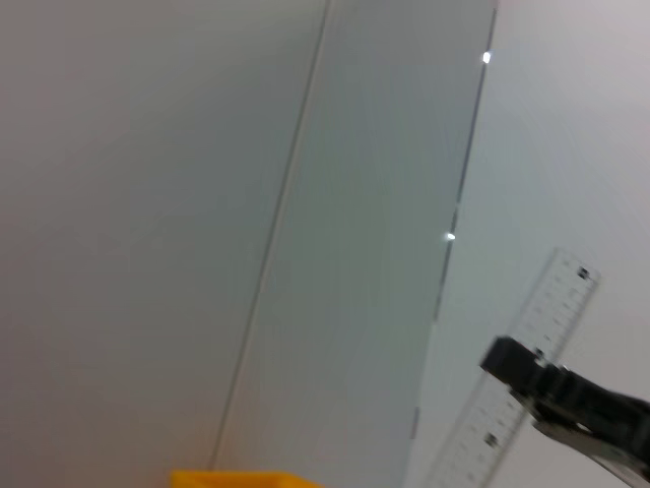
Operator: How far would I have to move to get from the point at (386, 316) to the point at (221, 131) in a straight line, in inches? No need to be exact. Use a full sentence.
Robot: The direct distance between the point at (386, 316) and the point at (221, 131) works out to 14 inches.
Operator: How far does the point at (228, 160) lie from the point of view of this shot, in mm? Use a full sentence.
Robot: Seen from the camera, the point at (228, 160) lies at a depth of 550 millimeters.
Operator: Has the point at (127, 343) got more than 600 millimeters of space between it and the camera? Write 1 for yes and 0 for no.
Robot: 0
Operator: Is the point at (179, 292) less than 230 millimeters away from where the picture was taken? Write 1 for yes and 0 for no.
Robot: 0
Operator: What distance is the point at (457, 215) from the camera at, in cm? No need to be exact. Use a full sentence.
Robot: The depth of the point at (457, 215) is 94 centimeters.
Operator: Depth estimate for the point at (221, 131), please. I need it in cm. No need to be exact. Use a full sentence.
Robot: The point at (221, 131) has a depth from the camera of 54 centimeters.
